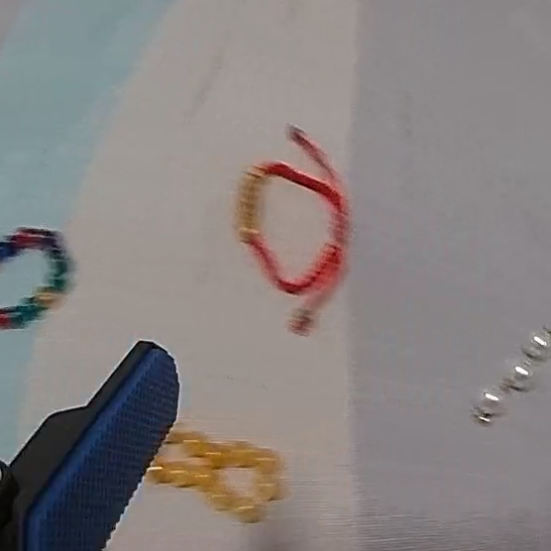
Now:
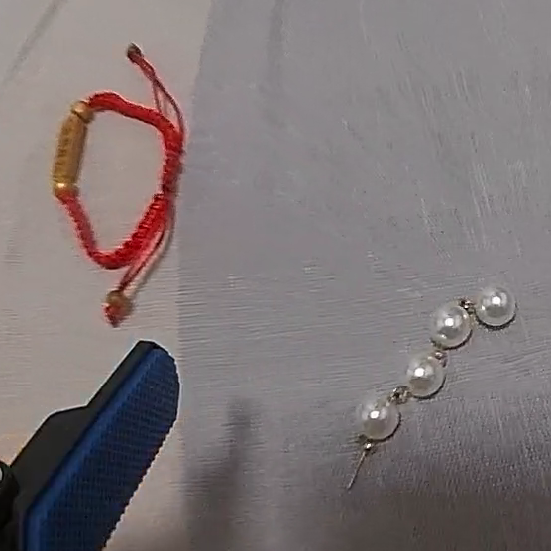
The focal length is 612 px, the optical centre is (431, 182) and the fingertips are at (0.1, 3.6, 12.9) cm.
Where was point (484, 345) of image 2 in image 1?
out of view
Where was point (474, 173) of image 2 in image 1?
out of view
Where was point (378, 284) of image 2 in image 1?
[486, 314]
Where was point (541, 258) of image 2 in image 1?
out of view
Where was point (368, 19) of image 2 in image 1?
[474, 123]
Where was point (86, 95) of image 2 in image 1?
[260, 162]
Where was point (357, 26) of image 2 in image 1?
[467, 128]
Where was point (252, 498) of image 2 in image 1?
[401, 458]
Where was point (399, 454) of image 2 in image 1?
[504, 430]
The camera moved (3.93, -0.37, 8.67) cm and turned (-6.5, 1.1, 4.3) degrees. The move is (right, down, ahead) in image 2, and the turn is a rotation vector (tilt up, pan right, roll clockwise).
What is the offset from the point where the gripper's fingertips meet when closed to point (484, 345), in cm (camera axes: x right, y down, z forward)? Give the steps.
Same point in image 1: out of view, so can't triangulate
Depth ~ 16.4 cm
Right of the camera = (x - centre x) * depth / focal length = (484 - 431) * 16.4 / 612 = 1.4 cm
Down from the camera = (y - centre y) * depth / focal length = (345 - 182) * 16.4 / 612 = 4.4 cm
Offset = (right, down, depth) - fingertips = (1.4, 4.4, 16.4) - (0.1, 3.6, 12.9) = (1.3, 0.8, 3.5) cm
If I closed now, would that point be between the fingertips? no
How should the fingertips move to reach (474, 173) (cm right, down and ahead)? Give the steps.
Same point in image 1: out of view, so can't triangulate
Depth ~ 19.5 cm
Right of the camera = (x - centre x) * depth / focal length = (474 - 431) * 19.5 / 612 = 1.4 cm
Down from the camera = (y - centre y) * depth / focal length = (173 - 182) * 19.5 / 612 = -0.3 cm
Offset = (right, down, depth) - fingertips = (1.4, -0.3, 19.5) - (0.1, 3.6, 12.9) = (1.3, -3.9, 6.6) cm
If I closed now, would that point be between the fingertips? no
